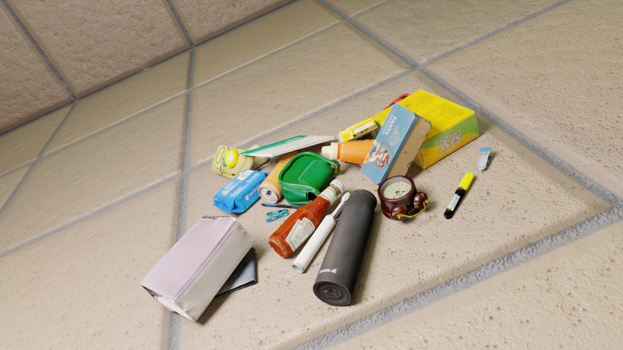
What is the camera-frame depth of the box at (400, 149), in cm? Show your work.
Edge pixels: (414, 112), (375, 184)
True span across the view ≈ 17.4 cm
Span in the image = √((414 - 375)² + (184 - 112)²) = 82 px
Focal length ≈ 450 px
Distance = focal length · true span / span in the image = 450 · 17.4 / 82 = 95.5 cm
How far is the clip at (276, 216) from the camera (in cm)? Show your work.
Edge pixels: (266, 219), (288, 211)
True span across the view ≈ 5.5 cm
Span in the image = √((288 - 266)² + (219 - 211)²) = 23 px
Distance = focal length · true span / span in the image = 450 · 5.5 / 23 = 107.6 cm
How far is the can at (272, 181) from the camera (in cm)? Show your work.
Edge pixels: (289, 152), (270, 203)
True span across the view ≈ 13.6 cm
Span in the image = √((289 - 270)² + (203 - 152)²) = 54 px
Distance = focal length · true span / span in the image = 450 · 13.6 / 54 = 113.3 cm
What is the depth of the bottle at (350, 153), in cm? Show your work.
Edge pixels: (320, 152), (370, 150)
True span across the view ≈ 11.5 cm
Span in the image = √((370 - 320)² + (152 - 150)²) = 50 px
Distance = focal length · true span / span in the image = 450 · 11.5 / 50 = 103.5 cm
